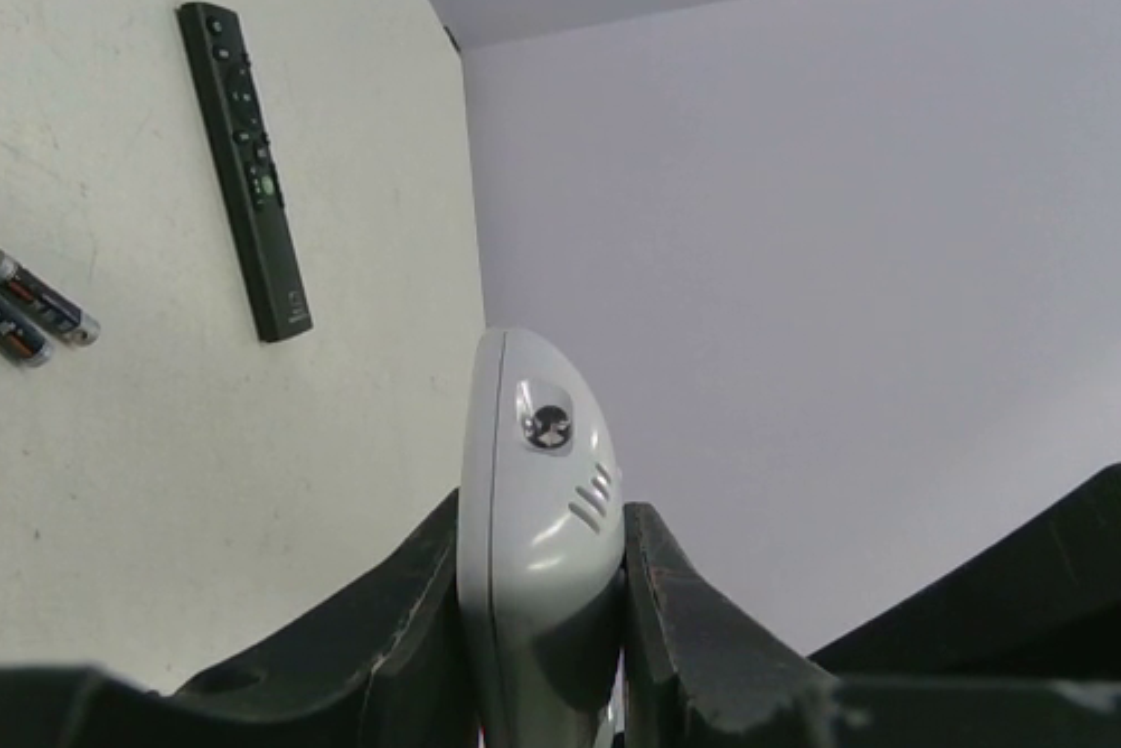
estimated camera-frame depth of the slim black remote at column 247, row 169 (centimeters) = 39.5
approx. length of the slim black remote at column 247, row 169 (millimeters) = 150
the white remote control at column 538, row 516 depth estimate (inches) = 4.0
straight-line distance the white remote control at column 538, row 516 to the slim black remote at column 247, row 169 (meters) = 0.349
